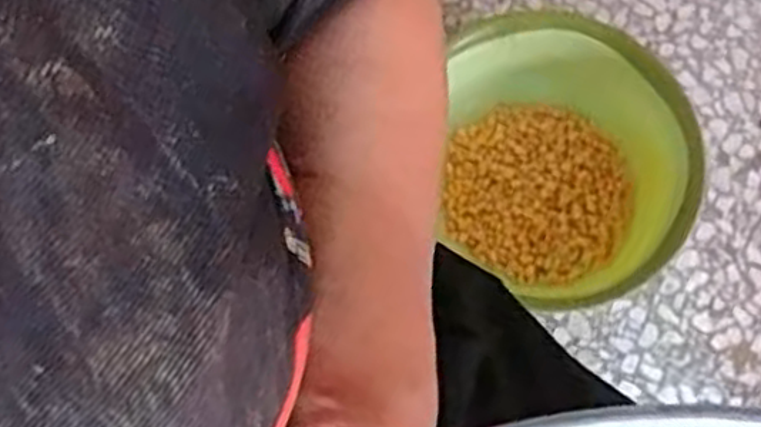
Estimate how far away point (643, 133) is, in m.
0.768
